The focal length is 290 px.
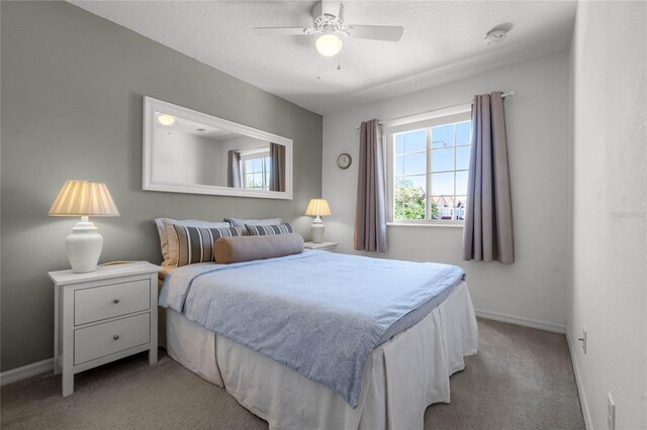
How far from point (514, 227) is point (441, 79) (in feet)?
5.79

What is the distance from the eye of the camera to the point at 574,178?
219 cm

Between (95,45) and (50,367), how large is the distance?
2.37 meters

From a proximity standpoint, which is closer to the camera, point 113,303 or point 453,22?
point 113,303

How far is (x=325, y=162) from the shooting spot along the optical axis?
4402 mm

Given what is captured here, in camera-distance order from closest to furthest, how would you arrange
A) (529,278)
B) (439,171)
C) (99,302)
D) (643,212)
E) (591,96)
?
1. (643,212)
2. (591,96)
3. (99,302)
4. (529,278)
5. (439,171)

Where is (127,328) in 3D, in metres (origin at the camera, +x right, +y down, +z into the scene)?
(-1.31, 0.76, 1.94)

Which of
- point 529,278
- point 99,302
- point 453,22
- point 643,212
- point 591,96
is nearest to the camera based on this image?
point 643,212

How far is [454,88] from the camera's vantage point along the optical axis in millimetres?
3246

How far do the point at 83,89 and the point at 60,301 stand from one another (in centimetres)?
152

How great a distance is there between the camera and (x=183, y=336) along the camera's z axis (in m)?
2.04

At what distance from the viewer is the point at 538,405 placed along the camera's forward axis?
64.1 inches

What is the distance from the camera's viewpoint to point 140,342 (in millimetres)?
2002

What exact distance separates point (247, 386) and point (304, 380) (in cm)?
47

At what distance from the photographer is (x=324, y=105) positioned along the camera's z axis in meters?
4.04

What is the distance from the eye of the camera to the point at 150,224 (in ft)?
8.29

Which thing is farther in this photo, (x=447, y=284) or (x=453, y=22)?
(x=453, y=22)

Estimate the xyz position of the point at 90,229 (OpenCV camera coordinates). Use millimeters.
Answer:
(-1548, 97, 1927)

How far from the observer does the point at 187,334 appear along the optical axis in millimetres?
2006

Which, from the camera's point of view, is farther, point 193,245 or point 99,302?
point 193,245

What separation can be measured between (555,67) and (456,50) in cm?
93

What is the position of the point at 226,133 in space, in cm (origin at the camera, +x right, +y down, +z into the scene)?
(-103, -87, 309)

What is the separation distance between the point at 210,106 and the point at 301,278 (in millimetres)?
2128
